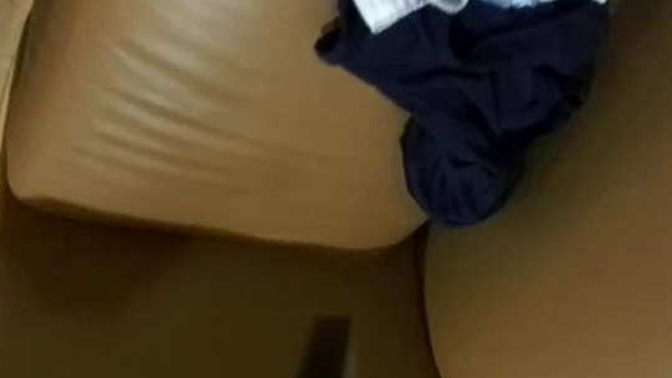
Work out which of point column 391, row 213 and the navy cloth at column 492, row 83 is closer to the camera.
navy cloth at column 492, row 83
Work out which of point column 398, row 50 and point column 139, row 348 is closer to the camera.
point column 398, row 50
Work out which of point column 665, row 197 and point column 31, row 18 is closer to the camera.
point column 665, row 197
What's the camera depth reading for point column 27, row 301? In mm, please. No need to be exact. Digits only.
1022
